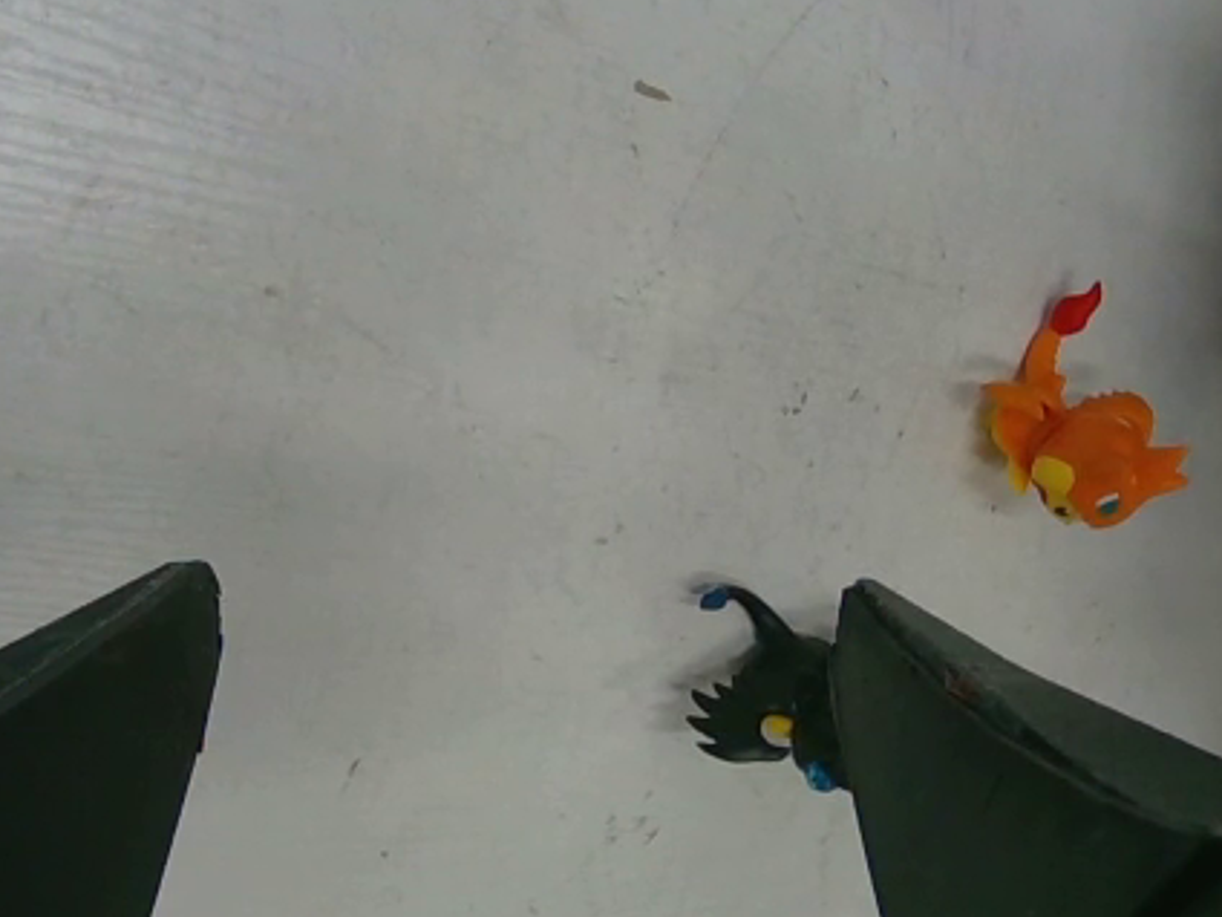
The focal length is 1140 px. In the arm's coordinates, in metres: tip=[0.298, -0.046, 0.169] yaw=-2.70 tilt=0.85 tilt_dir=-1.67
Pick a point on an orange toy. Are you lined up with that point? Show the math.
Orange toy: at (1093, 468)
Where the gripper would land, going straight down: (230, 432)
Error right in the image ≈ 0.273 m
Error up in the image ≈ -0.025 m
Image right, in the arm's axes = (cos(yaw), sin(yaw)) = (cos(-2.70), sin(-2.70)) = (-0.904, -0.427)
Image up, in the arm's axes = (-sin(yaw), cos(yaw)) = (0.427, -0.904)
Move = error right * image right + error up * image up = 0.273 * (-0.904, -0.427) + (-0.025) * (0.427, -0.904) = (-0.257, -0.094) m
Goal = tip + move = (0.298, -0.046) + (-0.257, -0.094) = (0.041, -0.140) m
Distance to move = sqrt((-0.257)^2 + (-0.094)^2) = 0.274 m
Lined up (within 0.02 m)? 0.274 >= 0.02, so no
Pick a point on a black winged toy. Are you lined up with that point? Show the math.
Black winged toy: at (773, 716)
Where the gripper would land, going straight down: (230, 432)
Error right in the image ≈ 0.158 m
Error up in the image ≈ -0.098 m
Image right, in the arm's axes = (cos(yaw), sin(yaw)) = (cos(-2.70), sin(-2.70)) = (-0.904, -0.427)
Image up, in the arm's axes = (-sin(yaw), cos(yaw)) = (0.427, -0.904)
Move = error right * image right + error up * image up = 0.158 * (-0.904, -0.427) + (-0.098) * (0.427, -0.904) = (-0.185, 0.021) m
Goal = tip + move = (0.298, -0.046) + (-0.185, 0.021) = (0.113, -0.025) m
Distance to move = sqrt((-0.185)^2 + 0.021^2) = 0.186 m
Lined up (within 0.02 m)? 0.186 >= 0.02, so no
